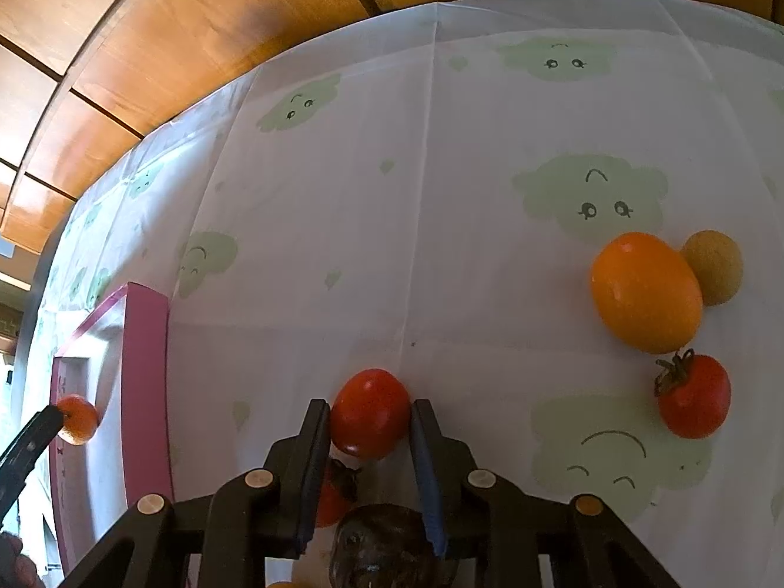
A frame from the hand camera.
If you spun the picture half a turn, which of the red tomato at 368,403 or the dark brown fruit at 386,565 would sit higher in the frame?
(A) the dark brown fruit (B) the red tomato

A

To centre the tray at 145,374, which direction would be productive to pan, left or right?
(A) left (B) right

A

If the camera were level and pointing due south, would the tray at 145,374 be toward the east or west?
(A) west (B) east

B

